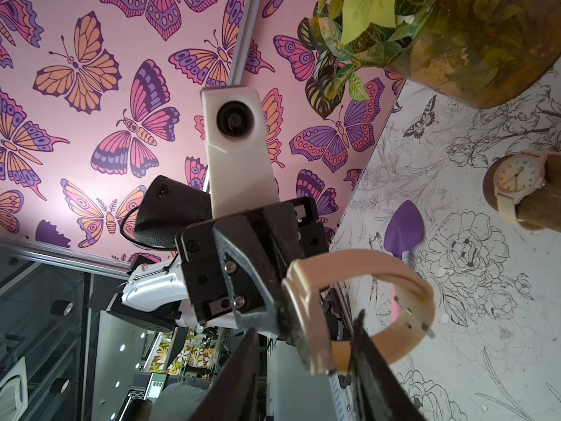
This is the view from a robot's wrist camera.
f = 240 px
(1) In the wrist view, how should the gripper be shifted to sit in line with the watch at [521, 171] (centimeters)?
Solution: 17.1 to the right / 2.7 up
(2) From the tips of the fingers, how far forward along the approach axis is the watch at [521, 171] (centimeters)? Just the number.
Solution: 11.7
